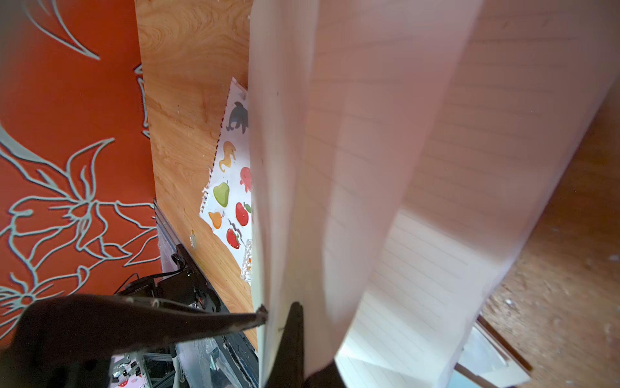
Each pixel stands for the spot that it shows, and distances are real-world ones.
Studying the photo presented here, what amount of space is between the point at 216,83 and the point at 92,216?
543 mm

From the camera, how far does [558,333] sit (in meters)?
0.094

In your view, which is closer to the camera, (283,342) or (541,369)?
(283,342)

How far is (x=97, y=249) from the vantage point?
57.5 cm

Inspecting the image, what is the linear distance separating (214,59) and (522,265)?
1.029 feet

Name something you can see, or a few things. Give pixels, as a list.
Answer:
- lifted pages (386, 151)

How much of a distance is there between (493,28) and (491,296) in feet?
0.378

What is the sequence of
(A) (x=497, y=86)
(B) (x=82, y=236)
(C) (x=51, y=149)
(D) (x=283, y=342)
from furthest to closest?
(B) (x=82, y=236) > (C) (x=51, y=149) > (A) (x=497, y=86) > (D) (x=283, y=342)

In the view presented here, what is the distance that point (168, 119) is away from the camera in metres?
0.414

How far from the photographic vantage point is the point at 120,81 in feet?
1.636

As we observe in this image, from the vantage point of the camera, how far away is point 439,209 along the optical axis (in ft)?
0.381

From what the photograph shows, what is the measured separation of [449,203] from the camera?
11.3 centimetres

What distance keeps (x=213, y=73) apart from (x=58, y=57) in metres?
0.428

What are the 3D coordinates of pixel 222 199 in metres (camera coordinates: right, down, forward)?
(-0.106, 0.012, 0.282)

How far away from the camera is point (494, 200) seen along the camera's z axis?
10.1 cm

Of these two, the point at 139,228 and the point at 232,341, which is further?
the point at 139,228

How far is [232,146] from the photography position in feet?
0.801

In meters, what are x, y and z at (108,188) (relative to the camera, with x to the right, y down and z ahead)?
(-0.496, -0.004, 0.548)
